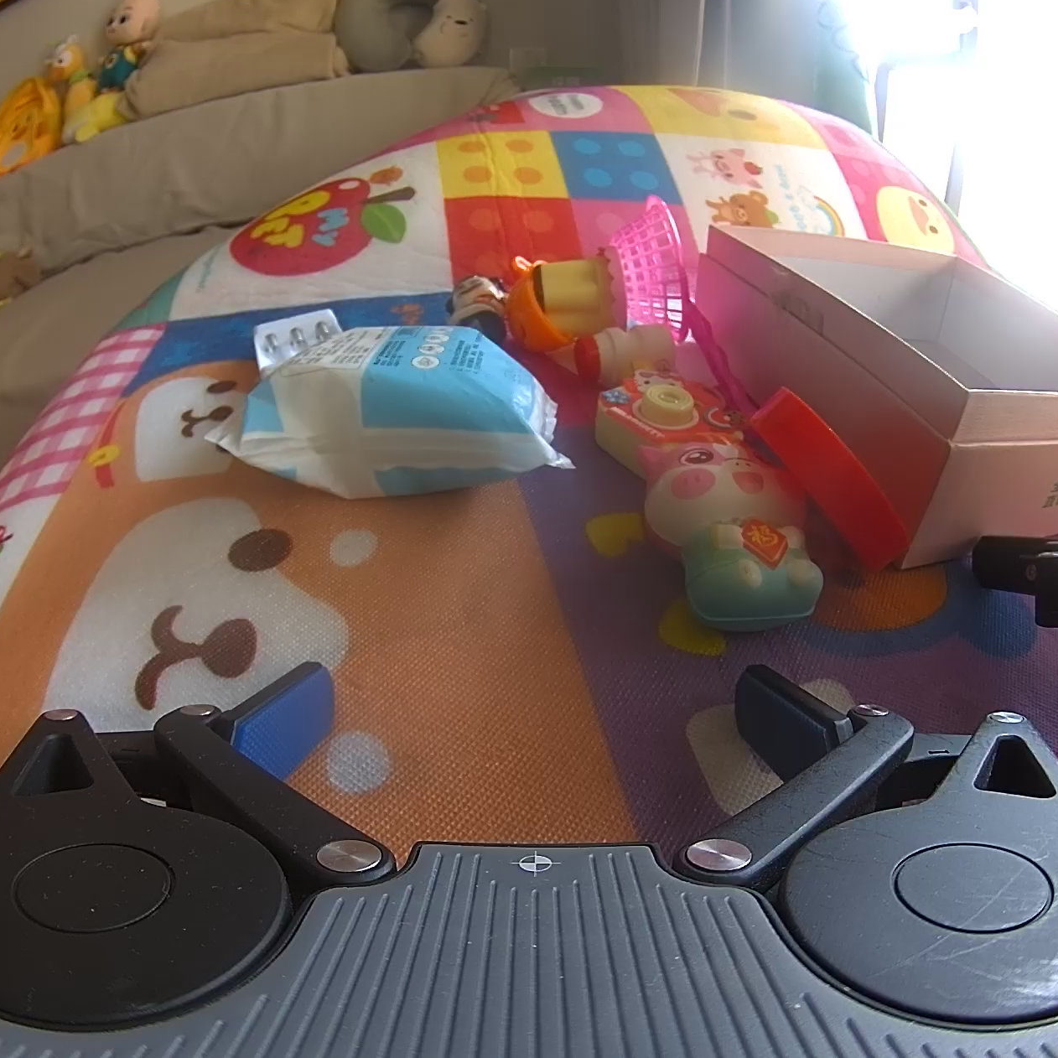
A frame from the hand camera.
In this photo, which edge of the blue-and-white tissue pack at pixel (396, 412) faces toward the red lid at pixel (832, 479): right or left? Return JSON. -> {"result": "right"}
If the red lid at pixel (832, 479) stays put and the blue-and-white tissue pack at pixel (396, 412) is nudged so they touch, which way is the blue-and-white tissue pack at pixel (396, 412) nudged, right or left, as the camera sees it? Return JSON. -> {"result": "right"}
